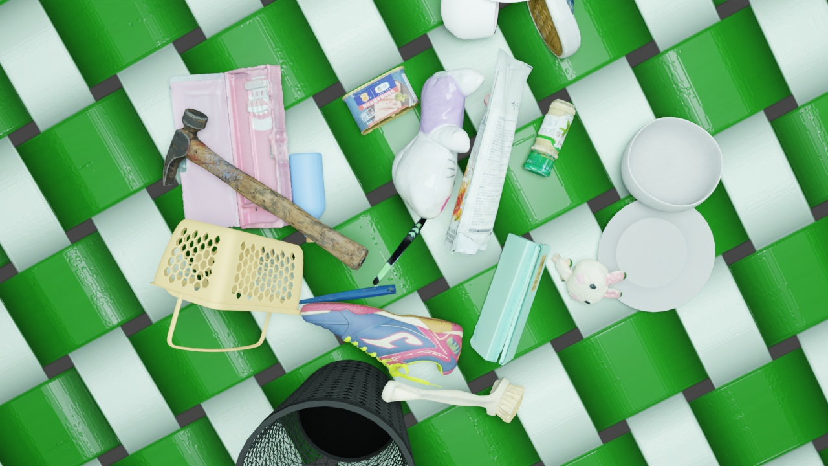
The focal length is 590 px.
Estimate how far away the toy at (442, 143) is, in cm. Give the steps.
Endpoints: (471, 69), (414, 215)
True size: about 21.7 cm
Apparent size = sqrt((471 - 414)^2 + (215 - 69)^2) = 157 px
Depth = focal length * true size / apparent size = 590 * 21.7 / 157 = 81.5 cm
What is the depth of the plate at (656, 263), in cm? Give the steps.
Endpoints: (597, 256), (715, 256)
True size: about 17.7 cm
Apparent size = 715 - 597 = 118 px
Depth = focal length * true size / apparent size = 590 * 17.7 / 118 = 88.5 cm
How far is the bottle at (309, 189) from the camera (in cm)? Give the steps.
Endpoints: (310, 152), (315, 218)
True size: about 9.8 cm
Apparent size = sqrt((315 - 310)^2 + (218 - 152)^2) = 66 px
Depth = focal length * true size / apparent size = 590 * 9.8 / 66 = 87.6 cm
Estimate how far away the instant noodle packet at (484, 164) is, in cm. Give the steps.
Endpoints: (516, 59), (464, 253)
True size: about 27.6 cm
Apparent size = sqrt((516 - 464)^2 + (253 - 59)^2) = 201 px
Depth = focal length * true size / apparent size = 590 * 27.6 / 201 = 81.0 cm
